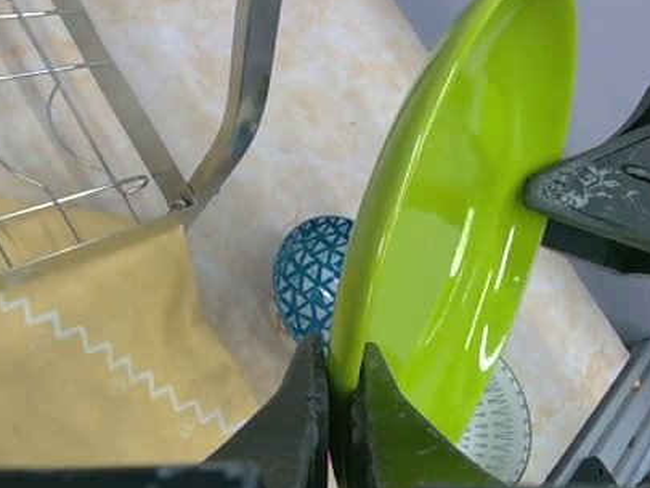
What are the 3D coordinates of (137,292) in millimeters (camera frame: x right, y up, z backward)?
(-113, -30, -378)

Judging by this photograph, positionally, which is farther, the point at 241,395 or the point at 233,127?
the point at 241,395

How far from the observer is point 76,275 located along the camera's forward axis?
364mm

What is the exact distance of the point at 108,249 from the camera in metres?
0.37

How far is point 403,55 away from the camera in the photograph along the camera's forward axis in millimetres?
667

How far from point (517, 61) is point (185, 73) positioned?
1.209ft

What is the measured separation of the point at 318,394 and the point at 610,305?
2.308ft

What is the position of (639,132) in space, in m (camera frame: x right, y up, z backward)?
(0.108, 0.038, -0.213)

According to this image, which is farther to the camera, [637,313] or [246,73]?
[637,313]

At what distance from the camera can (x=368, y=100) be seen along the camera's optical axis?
607mm

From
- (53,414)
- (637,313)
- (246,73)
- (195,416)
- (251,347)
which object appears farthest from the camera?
(637,313)

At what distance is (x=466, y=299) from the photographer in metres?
0.22

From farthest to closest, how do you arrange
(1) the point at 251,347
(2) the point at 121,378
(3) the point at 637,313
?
(3) the point at 637,313 > (1) the point at 251,347 > (2) the point at 121,378

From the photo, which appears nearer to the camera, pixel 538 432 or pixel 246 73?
pixel 246 73

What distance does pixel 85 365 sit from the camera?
1.155 feet

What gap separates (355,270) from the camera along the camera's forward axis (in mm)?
115

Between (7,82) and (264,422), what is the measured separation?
407 millimetres

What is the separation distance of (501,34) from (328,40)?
18.25 inches

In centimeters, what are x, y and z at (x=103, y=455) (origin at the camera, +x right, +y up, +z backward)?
(-12.3, -11.7, -34.3)

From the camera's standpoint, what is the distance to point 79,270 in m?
0.36

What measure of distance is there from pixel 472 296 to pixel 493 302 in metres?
0.01

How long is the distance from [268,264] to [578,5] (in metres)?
0.42

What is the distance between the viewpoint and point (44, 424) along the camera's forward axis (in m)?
0.33
